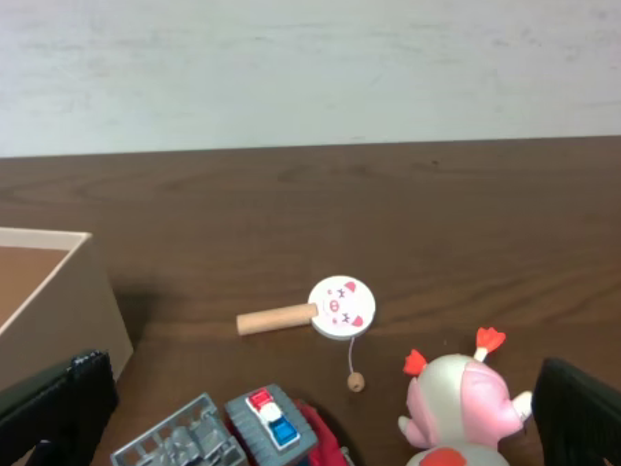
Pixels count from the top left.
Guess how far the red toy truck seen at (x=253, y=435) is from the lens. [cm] 19.0 cm.
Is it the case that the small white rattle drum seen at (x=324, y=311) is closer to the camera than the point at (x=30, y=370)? No.
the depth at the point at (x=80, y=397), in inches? 3.5 in.
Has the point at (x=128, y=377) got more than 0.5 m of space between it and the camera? No.
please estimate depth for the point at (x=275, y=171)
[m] 0.554 m.
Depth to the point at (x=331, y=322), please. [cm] 32.2 cm.
